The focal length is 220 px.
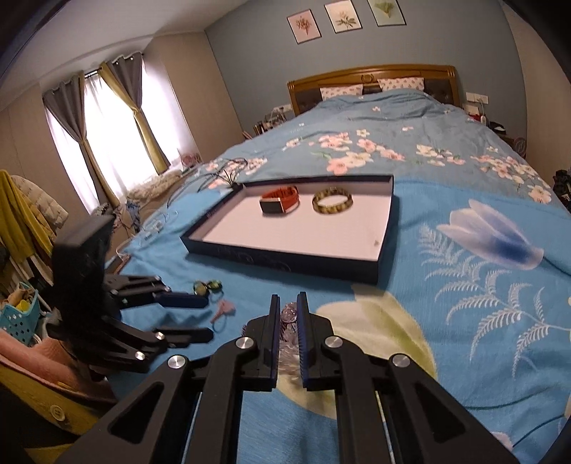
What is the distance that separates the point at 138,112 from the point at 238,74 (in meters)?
1.351

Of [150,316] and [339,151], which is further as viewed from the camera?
[339,151]

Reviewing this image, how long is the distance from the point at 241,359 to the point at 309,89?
2498mm

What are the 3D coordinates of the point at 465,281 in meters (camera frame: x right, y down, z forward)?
(0.172, 0.033, 0.157)

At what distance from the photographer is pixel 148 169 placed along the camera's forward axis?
2143mm

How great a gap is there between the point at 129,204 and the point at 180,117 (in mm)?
1169

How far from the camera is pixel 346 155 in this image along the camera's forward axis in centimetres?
60.3

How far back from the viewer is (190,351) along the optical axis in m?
0.192

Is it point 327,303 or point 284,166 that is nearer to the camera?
point 327,303

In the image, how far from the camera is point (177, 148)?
241.1 centimetres

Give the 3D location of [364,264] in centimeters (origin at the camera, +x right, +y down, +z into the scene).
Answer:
(6.8, 1.5, 18.3)

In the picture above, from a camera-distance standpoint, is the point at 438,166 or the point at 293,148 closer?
the point at 438,166

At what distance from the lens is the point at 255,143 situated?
1.300 metres

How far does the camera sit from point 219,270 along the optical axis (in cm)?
28.2

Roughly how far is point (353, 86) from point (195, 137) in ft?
5.997

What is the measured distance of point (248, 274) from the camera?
25.9 centimetres

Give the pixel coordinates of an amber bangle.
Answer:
(333, 201)

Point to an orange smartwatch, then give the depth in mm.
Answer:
(280, 202), 332 mm

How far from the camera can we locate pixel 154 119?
1982 millimetres

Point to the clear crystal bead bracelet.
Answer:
(288,319)
